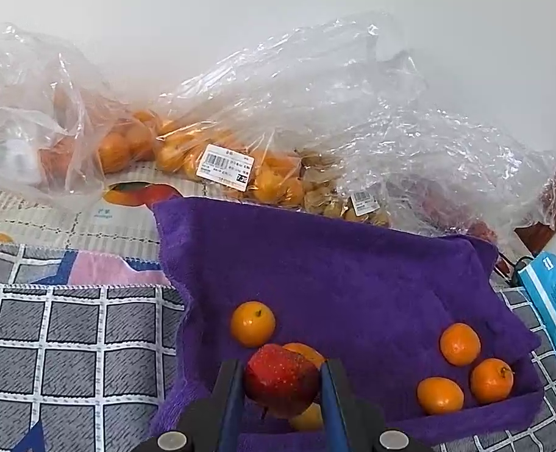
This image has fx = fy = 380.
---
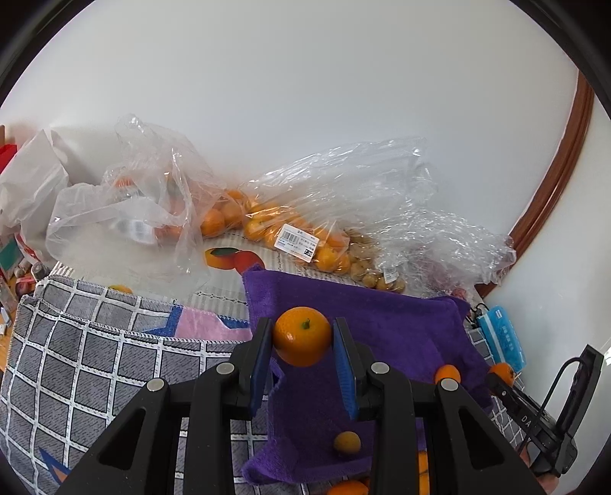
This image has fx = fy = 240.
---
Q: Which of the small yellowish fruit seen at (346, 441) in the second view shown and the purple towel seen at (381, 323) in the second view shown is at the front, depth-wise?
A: the small yellowish fruit
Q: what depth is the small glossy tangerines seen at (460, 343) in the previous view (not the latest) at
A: 29.4 cm
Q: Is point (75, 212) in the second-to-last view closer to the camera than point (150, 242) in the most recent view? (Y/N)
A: N
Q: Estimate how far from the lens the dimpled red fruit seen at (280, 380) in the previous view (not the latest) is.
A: 10.5 cm
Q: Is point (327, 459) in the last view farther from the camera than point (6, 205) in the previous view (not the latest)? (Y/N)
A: N
